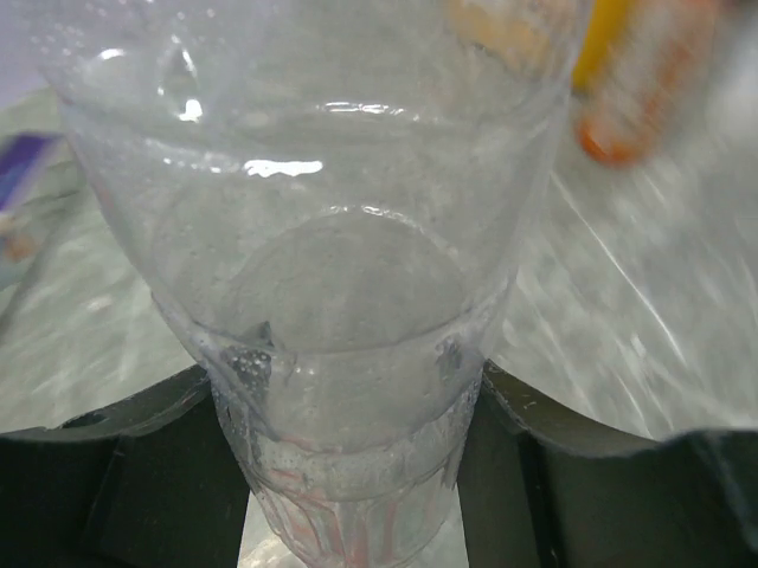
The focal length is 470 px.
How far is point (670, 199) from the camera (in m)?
0.381
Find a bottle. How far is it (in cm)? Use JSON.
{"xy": [665, 46], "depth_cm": 29.7}
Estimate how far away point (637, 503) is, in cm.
4.5
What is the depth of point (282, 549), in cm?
27.1
